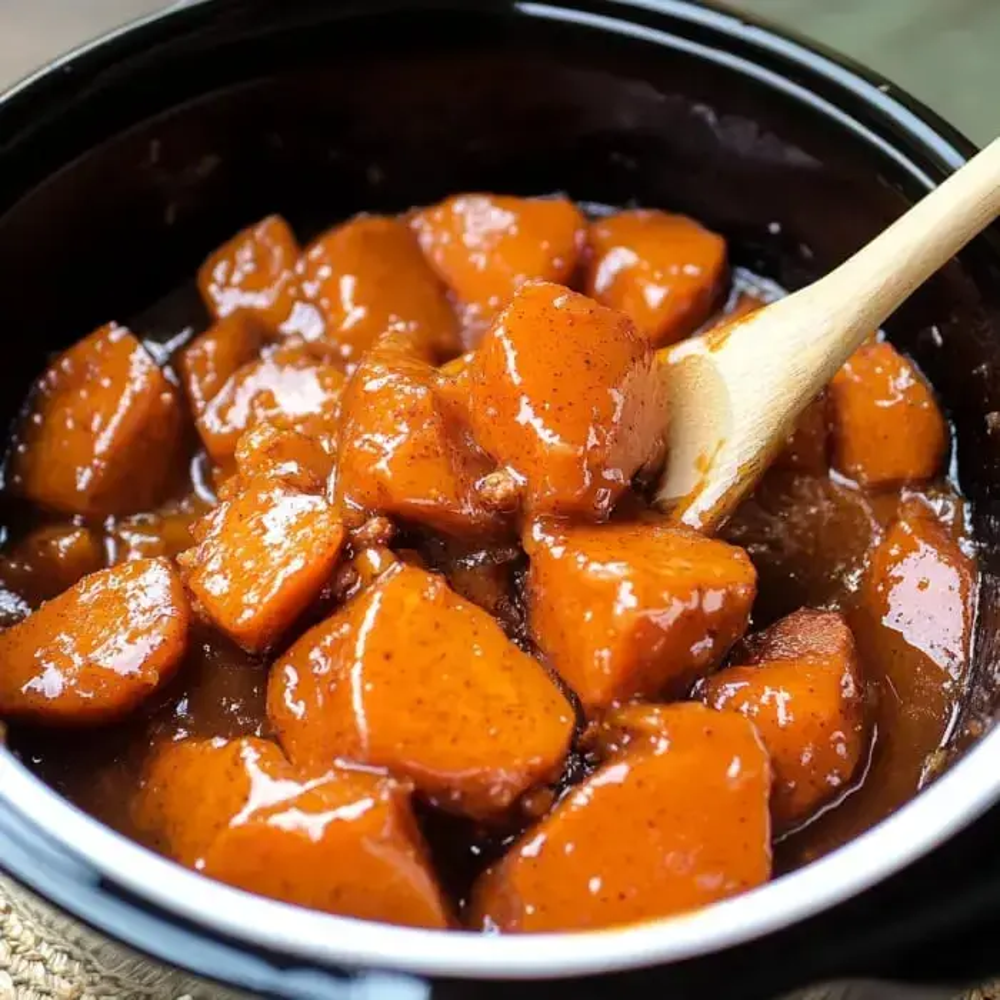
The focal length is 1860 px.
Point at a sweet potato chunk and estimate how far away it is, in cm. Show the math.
Pixel: (290, 832)
Endpoints: (145, 777), (439, 892)
Size in the image = √((439 - 145)² + (892 - 777)²) = 316 px
Physical size ≈ 5.0 cm
Distance from the camera = focal length · physical size / size in the image = 1860 · 5.0 / 316 = 29.4 cm
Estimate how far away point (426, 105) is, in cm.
41.7
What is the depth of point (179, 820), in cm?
31.1
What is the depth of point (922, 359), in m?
0.403
